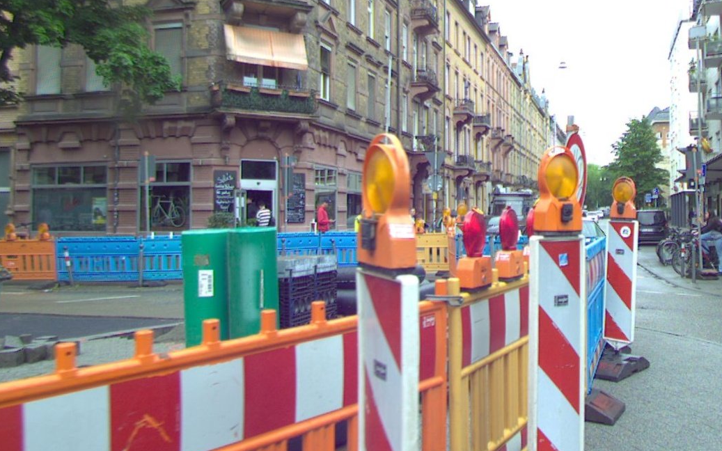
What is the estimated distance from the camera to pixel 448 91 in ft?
145

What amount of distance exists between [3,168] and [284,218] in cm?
1048

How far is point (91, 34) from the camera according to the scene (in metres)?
18.5

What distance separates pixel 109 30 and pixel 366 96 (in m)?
13.6

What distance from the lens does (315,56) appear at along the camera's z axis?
2429cm

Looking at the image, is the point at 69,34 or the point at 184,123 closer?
the point at 69,34

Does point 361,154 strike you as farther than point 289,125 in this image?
Yes

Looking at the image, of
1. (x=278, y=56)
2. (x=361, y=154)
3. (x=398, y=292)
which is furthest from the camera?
(x=361, y=154)

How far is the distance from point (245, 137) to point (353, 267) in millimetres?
7300

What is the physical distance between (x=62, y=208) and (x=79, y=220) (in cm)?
80

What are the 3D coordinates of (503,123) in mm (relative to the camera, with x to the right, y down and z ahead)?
(13823, -9448, 65346)

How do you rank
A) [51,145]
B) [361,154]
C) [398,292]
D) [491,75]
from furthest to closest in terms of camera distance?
[491,75]
[361,154]
[51,145]
[398,292]

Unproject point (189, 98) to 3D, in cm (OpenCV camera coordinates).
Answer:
(-543, -394, 2267)

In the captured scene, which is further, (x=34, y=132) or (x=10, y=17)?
(x=34, y=132)

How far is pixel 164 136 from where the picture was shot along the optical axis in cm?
2310

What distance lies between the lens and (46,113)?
81.4 ft

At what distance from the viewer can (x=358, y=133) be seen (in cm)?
2838

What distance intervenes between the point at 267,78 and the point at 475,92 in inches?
1242

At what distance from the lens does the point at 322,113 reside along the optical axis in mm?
24882

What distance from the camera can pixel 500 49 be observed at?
66.3 m

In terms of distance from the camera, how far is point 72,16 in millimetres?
19489

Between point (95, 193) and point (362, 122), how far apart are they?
34.6 ft

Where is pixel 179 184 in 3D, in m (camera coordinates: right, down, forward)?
(-5.75, -1.30, 22.81)
